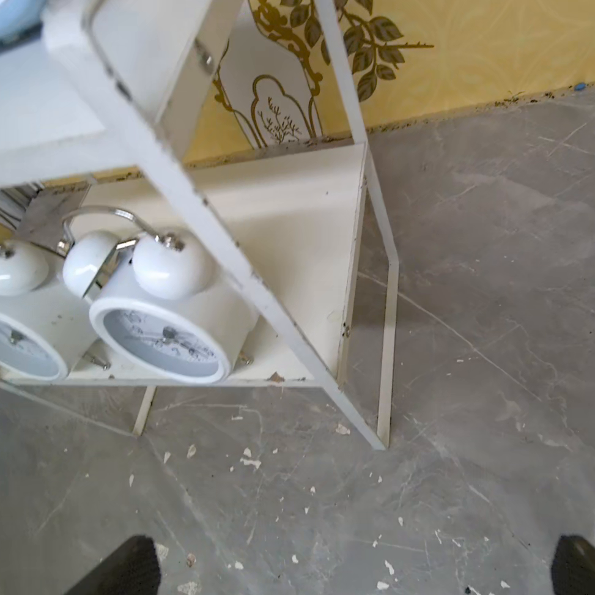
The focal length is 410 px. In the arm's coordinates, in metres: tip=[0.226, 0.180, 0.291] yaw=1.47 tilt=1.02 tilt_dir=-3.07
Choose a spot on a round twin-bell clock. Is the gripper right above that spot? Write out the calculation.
Round twin-bell clock: pixel (172, 313)
Going straight down, the gripper lands at: (442, 576)
Gap right in the picture ≈ -0.107 m
Gap up in the picture ≈ 0.107 m
Picture right, in the arm's axes = (cos(yaw), sin(yaw)) = (cos(1.47), sin(1.47)) = (0.101, 0.995)
Picture up, in the arm's axes = (-sin(yaw), cos(yaw)) = (-0.995, 0.101)
Move = gap right × picture right + gap up × picture up = -0.107 × (0.101, 0.995) + 0.107 × (-0.995, 0.101) = (-0.117, -0.096) m
New position = tip + move = (0.226, 0.180) + (-0.117, -0.096) = (0.109, 0.084) m
Length of the move = √((-0.117)² + (-0.096)²) = 0.151 m
Lined up (within 0.02 m)? 0.151 ≥ 0.02, so no
